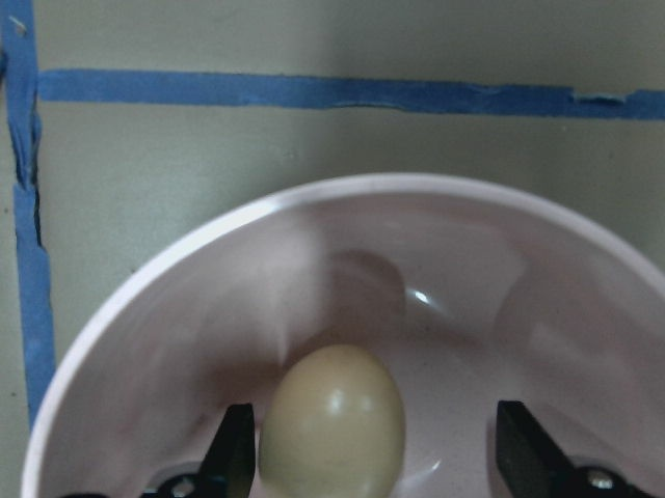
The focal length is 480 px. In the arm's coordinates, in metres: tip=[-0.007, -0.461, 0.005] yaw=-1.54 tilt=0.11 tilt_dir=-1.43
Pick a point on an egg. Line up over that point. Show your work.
Egg: at (333, 425)
Where the gripper would land: (372, 423)
Offset right in the picture ≈ -0.016 m
Offset up in the picture ≈ 0.013 m
Picture right, in the arm's axes = (cos(yaw), sin(yaw)) = (cos(-1.54), sin(-1.54)) = (0.031, -1.000)
Picture up, in the arm's axes = (-sin(yaw), cos(yaw)) = (1.000, 0.031)
Move = offset right · picture right + offset up · picture up = -0.016 · (0.031, -1.000) + 0.013 · (1.000, 0.031) = (0.013, 0.016) m
Target = tip + move = (-0.007, -0.461) + (0.013, 0.016) = (0.006, -0.445) m
Distance to move = √(0.013² + 0.016²) = 0.021 m
Lined up already (within 0.02 m)? 0.021 ≥ 0.02, so no
